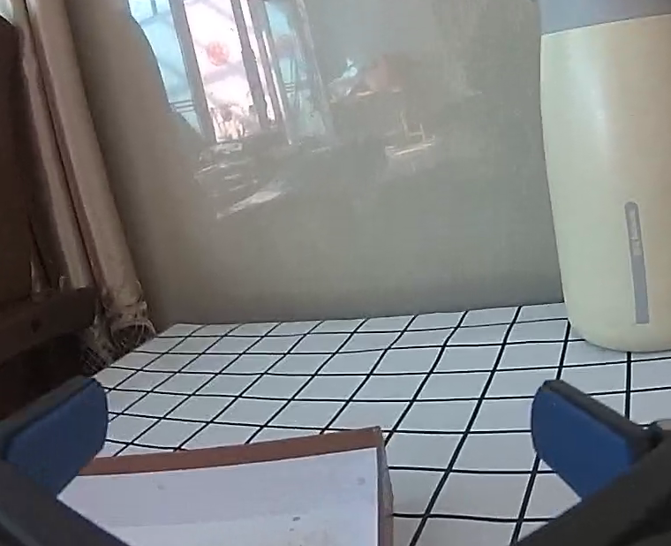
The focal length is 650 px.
Of point <609, 398> and point <332, 255>, which one is farther from the camera?
Answer: point <332, 255>
Distance, point <639, 282> to point <37, 349>? A rough figure will do. Write numbers in words.
Answer: five hundred sixty-six millimetres
How far back from point <272, 528> is point <639, 282> along the optical axis? A rough figure will do. Write numbers in words.
Answer: sixty-seven millimetres
distance from camera to point <492, 268>? A rough figure will do. Write numbers in words.
Answer: five hundred seventy-two millimetres
How much is the distance from point <282, 54> to point <492, 268>? A rough figure will do. Write numbers in words.
Answer: two hundred seventy-six millimetres
What's the 3D distance point <332, 255> to point <272, 528>? A rough figure will do. Write numbers in words.
Answer: three hundred fifty-six millimetres
How far away does point <282, 54> sit from the point where this was shot? A rough figure will do. Write numbers in words.
Answer: five hundred ninety-six millimetres
